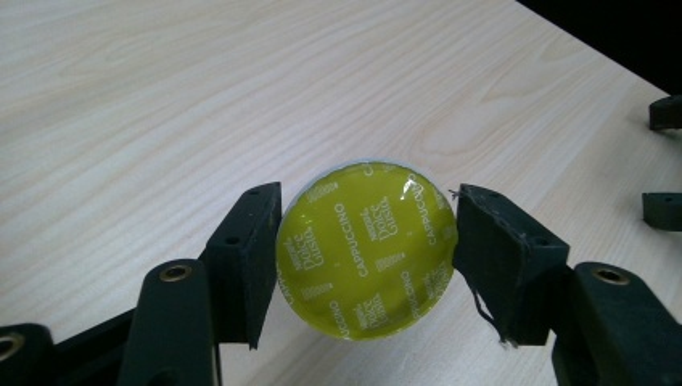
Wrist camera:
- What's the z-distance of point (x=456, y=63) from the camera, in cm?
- ~26.6 cm
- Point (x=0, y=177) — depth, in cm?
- ~16.7 cm
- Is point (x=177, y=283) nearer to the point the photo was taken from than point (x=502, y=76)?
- Yep
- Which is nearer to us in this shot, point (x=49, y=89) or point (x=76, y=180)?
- Point (x=76, y=180)
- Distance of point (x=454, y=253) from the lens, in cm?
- ~9.6 cm
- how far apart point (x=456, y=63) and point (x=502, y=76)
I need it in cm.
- ~3.8 cm
